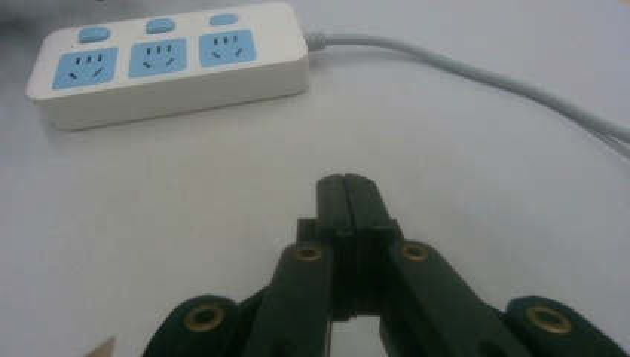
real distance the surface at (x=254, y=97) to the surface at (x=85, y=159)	0.11 m.
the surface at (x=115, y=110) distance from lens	0.20 m.
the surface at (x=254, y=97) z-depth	0.21 m.
